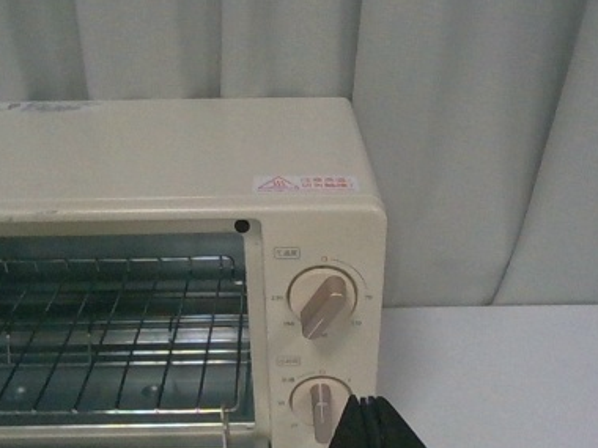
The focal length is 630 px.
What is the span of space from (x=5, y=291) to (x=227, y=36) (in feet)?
0.868

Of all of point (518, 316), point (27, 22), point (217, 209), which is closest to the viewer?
point (217, 209)

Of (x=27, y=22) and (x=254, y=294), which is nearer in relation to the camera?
(x=254, y=294)

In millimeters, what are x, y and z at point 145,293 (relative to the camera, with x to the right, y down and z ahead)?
(-122, 55, 494)

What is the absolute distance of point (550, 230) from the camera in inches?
20.33

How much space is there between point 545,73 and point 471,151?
7.7cm

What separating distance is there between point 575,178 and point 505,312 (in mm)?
135

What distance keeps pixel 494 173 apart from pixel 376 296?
0.227m

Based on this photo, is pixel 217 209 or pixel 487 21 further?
pixel 487 21

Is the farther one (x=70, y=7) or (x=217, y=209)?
(x=70, y=7)

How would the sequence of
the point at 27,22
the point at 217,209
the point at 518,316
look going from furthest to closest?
the point at 518,316
the point at 27,22
the point at 217,209

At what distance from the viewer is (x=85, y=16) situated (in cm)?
44.2

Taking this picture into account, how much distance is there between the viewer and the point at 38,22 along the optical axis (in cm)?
45.3

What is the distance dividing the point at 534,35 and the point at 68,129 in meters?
0.331

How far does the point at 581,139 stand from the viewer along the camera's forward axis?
0.472 m

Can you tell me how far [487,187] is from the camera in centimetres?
51.4

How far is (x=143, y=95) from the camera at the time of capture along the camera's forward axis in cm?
46.9

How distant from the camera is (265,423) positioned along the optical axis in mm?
368

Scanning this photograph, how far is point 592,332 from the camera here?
53.4 centimetres

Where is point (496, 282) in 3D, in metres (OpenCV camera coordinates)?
(0.176, 0.053, 0.559)

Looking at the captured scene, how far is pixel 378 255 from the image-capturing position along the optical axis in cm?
32.0

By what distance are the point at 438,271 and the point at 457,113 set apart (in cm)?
14.2

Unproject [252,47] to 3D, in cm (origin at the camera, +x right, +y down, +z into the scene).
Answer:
(-3.3, -12.5, 45.7)
